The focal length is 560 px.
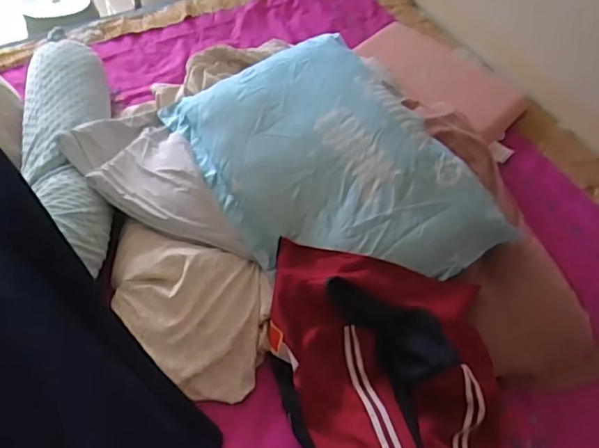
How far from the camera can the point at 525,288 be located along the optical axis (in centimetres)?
114.5

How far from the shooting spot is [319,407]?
3.441 feet

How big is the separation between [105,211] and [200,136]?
26.7 cm

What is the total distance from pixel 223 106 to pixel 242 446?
70.1cm

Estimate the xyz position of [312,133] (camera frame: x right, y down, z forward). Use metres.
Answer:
(0.027, -0.193, 1.184)

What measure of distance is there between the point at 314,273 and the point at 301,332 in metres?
0.119

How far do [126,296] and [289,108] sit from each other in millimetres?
520

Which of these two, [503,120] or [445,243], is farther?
[503,120]

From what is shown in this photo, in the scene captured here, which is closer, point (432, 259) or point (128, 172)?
point (432, 259)

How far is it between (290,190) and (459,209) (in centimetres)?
33.5

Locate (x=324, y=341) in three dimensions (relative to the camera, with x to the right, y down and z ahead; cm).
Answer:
(4.8, 22.6, 107.3)

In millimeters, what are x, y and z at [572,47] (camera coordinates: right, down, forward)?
(849, -550, 1735)

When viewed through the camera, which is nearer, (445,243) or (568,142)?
(445,243)

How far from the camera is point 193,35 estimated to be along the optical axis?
5.613 feet

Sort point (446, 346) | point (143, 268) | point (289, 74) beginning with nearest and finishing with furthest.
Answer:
1. point (446, 346)
2. point (143, 268)
3. point (289, 74)

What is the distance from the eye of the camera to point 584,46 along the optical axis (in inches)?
66.73

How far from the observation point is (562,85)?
183.3cm

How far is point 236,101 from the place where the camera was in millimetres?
1230

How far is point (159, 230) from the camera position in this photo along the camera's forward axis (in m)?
1.144

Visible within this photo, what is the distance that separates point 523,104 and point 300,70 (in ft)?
1.943

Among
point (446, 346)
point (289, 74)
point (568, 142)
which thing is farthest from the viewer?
point (568, 142)

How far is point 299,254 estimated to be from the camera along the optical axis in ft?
3.682

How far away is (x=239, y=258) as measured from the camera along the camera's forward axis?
114.8 cm
